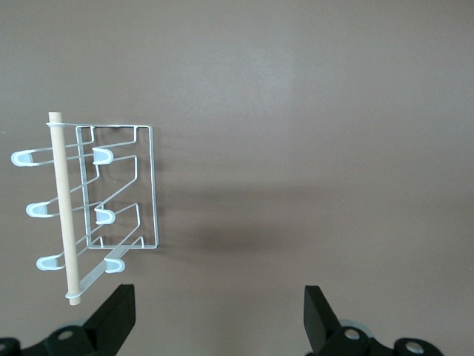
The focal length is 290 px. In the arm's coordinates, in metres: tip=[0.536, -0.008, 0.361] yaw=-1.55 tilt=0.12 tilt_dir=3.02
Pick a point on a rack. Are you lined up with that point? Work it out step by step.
Rack: pixel (104, 215)
Spot straight below the gripper: (237, 174)
Offset right in the picture ≈ -0.172 m
Offset up in the picture ≈ -0.023 m
Picture right, in the arm's axes = (cos(yaw), sin(yaw)) = (cos(-1.55), sin(-1.55)) = (0.021, -1.000)
Picture up, in the arm's axes = (-sin(yaw), cos(yaw)) = (1.000, 0.021)
Move = offset right × picture right + offset up × picture up = -0.172 × (0.021, -1.000) + (-0.023) × (1.000, 0.021) = (-0.027, 0.172) m
Goal = tip + move = (0.536, -0.008) + (-0.027, 0.172) = (0.509, 0.164) m
Distance to move = √((-0.027)² + 0.172²) = 0.174 m
Lined up (within 0.02 m)? 0.174 ≥ 0.02, so no
